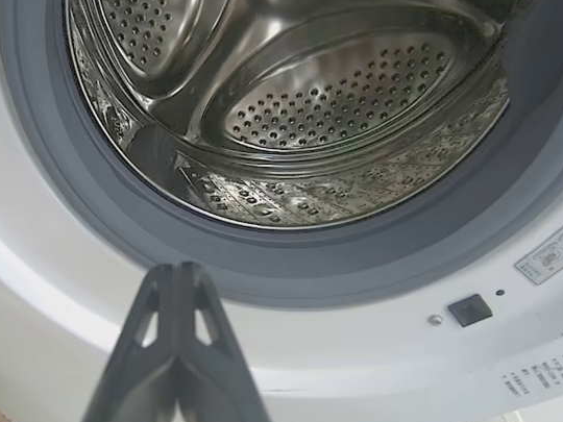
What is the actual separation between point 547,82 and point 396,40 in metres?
0.375

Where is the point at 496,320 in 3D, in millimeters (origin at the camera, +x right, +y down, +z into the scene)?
(146, 77, 382)

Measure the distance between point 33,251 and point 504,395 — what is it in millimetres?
363

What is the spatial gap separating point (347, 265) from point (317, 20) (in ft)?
1.251

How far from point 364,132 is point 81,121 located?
1.519 ft

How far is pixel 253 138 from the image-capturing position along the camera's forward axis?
2.420 feet

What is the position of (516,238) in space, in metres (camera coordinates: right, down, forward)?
(0.143, 0.018, 0.349)

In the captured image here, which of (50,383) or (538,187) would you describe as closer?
(538,187)

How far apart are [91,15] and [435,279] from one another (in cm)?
52.1

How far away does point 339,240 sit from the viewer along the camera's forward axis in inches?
15.97

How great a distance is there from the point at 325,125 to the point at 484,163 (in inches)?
15.27

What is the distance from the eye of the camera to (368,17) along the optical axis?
0.653 m

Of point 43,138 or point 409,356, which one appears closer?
point 43,138

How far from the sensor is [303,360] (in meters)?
0.411

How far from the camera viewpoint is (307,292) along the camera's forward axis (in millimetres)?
375

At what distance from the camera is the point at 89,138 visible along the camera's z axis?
0.366 meters

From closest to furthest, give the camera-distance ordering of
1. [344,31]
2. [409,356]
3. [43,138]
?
[43,138]
[409,356]
[344,31]

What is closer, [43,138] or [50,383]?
[43,138]

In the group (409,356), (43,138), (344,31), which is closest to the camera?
(43,138)

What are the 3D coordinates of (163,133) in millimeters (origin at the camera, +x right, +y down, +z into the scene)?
(-162, -105, 695)

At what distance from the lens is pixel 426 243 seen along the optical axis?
1.172 ft

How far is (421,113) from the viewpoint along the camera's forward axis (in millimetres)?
735

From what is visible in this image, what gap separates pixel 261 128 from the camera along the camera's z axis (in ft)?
2.405
